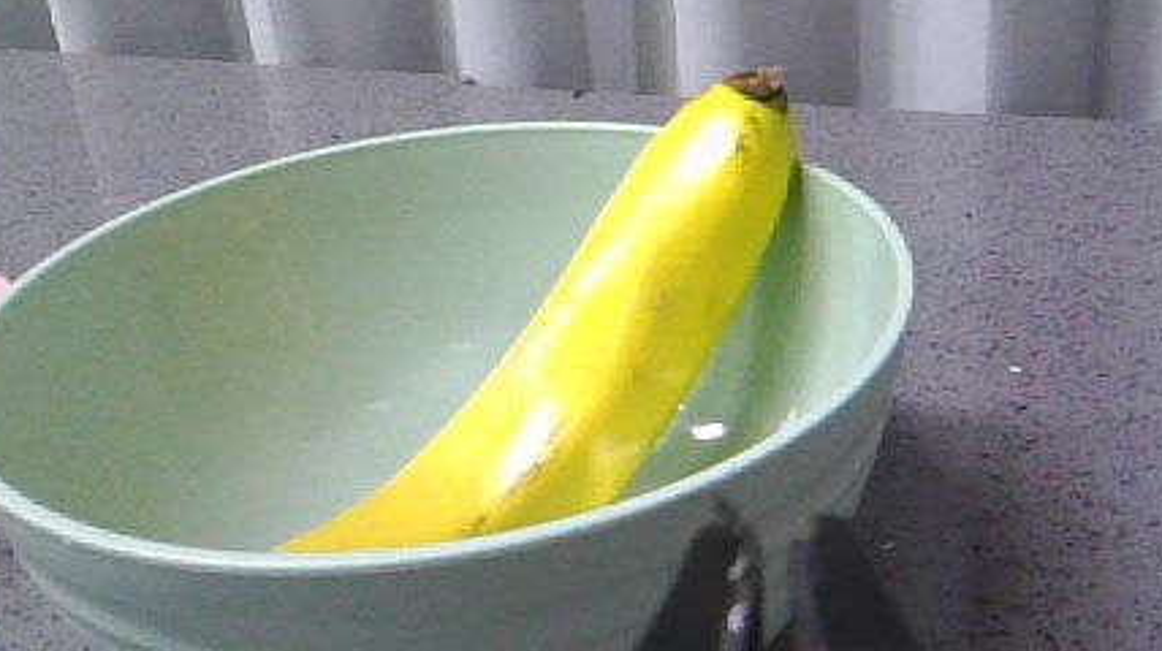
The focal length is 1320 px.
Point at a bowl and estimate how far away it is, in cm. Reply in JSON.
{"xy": [240, 351], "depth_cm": 34.5}
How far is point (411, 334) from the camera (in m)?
0.372
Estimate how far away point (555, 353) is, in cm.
31.4
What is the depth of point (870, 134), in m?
0.642
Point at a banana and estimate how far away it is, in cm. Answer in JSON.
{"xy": [555, 432], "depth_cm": 30.4}
